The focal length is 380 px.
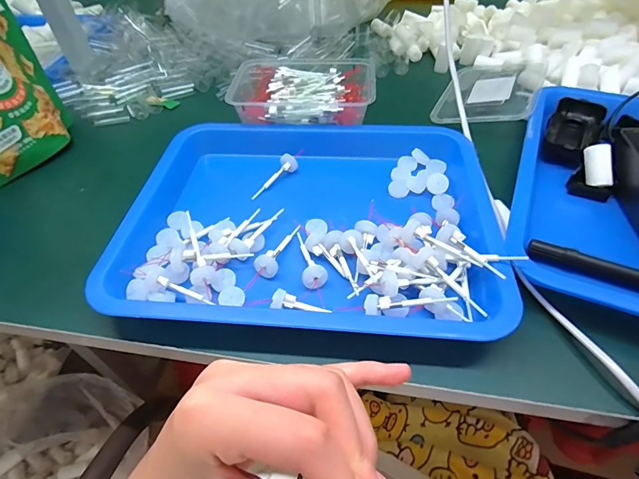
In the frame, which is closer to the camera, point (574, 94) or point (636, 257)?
point (636, 257)

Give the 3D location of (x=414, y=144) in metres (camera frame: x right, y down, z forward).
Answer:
(0.105, -0.106, 0.425)

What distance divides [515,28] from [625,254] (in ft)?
1.388

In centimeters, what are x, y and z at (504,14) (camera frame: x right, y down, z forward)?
(30.2, -36.8, 62.8)

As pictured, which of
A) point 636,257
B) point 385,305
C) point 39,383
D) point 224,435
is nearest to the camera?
point 224,435

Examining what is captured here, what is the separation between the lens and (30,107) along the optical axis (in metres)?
0.432

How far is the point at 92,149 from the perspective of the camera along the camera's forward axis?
482 millimetres

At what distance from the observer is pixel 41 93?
467 mm

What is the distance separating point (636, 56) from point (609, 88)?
0.247 feet

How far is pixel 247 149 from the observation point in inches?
17.98

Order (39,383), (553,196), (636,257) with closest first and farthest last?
(636,257)
(553,196)
(39,383)

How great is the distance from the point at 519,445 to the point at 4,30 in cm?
74.8

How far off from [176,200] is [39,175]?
195mm

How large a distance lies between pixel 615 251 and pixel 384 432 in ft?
1.035

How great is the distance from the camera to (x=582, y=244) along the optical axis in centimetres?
34.9

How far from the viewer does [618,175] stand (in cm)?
37.9

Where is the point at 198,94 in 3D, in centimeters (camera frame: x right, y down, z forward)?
(-18.0, -21.5, 55.9)

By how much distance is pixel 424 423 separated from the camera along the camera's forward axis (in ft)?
1.512

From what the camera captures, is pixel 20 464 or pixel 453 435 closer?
pixel 453 435

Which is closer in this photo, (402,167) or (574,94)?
(402,167)

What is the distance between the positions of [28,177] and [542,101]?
24.34 inches

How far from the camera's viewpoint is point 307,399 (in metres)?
0.146

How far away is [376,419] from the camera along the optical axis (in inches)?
18.31
